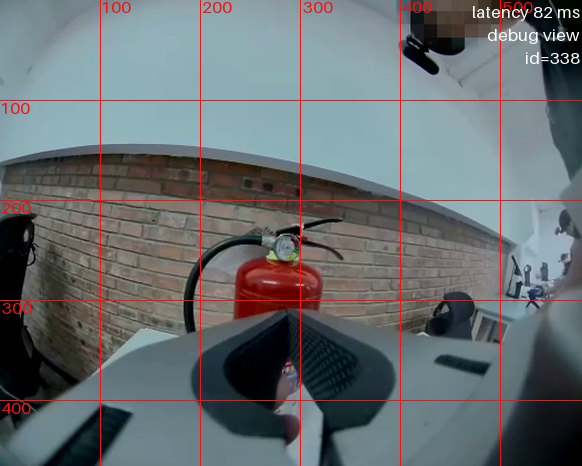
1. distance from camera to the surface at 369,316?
Estimated at 71.3 cm.
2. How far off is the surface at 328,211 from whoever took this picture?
66.6 cm or so.
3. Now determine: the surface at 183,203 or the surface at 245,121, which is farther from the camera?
I think the surface at 183,203.
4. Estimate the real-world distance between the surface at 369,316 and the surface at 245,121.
Roughly 94.0 cm in a straight line.
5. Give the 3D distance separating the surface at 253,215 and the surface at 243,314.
Somewhere around 44.4 cm.
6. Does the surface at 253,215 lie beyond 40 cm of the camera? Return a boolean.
True
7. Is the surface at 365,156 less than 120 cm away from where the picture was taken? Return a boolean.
True
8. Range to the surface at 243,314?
Roughly 20.2 cm.
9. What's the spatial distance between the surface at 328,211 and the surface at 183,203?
Around 56.3 cm.
